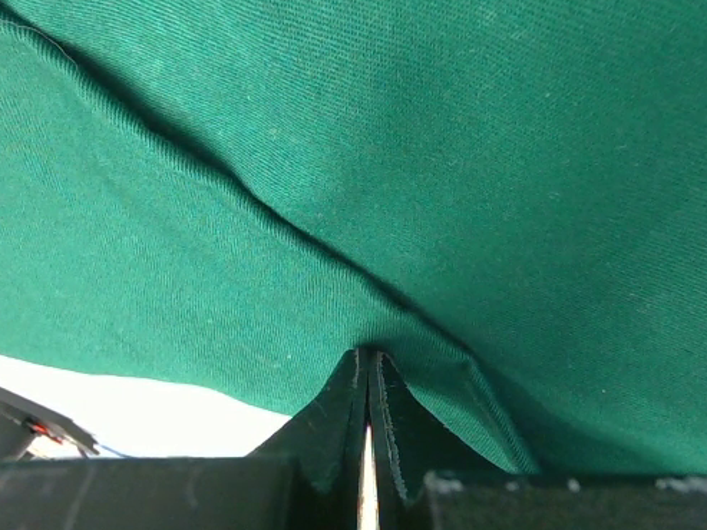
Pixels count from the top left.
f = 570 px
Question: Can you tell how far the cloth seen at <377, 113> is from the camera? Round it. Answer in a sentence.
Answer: It's roughly 9 centimeters from the lens.

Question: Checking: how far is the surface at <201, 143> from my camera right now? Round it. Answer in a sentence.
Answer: It's roughly 11 centimeters from the lens.

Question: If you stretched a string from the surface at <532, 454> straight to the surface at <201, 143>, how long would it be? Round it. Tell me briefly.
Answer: Best guess: 11 centimeters.

